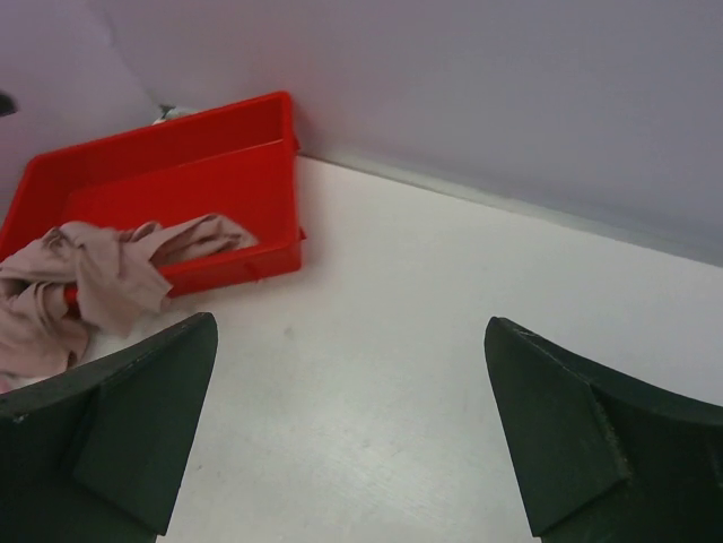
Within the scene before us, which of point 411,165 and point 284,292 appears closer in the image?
point 284,292

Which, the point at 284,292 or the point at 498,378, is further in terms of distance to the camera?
the point at 284,292

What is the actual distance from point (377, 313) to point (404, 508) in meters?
0.204

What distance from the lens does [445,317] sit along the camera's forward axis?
19.75 inches

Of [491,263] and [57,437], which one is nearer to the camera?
[57,437]

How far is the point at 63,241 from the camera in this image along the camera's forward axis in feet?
1.698

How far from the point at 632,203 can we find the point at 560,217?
3.02 inches

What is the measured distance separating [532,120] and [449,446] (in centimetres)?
35.5

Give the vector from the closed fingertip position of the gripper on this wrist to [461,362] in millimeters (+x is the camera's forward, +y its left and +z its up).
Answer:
(321, -111, -79)

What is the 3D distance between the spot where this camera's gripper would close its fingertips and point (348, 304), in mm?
387

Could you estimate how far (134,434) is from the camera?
94mm

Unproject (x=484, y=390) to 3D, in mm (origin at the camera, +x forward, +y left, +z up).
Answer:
(450, -127, -122)

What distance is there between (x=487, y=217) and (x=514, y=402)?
46.6 cm

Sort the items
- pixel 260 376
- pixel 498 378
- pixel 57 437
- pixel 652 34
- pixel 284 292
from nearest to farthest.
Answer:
pixel 57 437 < pixel 498 378 < pixel 652 34 < pixel 260 376 < pixel 284 292

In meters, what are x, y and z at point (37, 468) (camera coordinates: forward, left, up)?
(0.066, 0.048, -0.030)

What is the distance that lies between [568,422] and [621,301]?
1.463 ft

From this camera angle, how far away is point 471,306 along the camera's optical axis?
0.502 m

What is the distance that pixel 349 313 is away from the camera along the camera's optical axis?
528 mm

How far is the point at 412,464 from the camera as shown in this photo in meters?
0.427

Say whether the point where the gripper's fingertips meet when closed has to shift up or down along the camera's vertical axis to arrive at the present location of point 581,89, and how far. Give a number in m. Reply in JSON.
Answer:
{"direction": "up", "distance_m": 0.194}

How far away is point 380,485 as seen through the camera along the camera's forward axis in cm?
42.2

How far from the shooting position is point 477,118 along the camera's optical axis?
20.46 inches

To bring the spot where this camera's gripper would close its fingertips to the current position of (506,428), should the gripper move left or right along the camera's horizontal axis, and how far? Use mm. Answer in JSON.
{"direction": "right", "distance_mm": 46}

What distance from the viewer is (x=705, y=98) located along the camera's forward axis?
0.384m

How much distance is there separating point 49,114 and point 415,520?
0.803 m

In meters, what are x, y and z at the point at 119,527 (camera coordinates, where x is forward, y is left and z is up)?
(0.089, 0.048, -0.052)

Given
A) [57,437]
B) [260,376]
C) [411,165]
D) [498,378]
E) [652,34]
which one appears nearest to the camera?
[57,437]
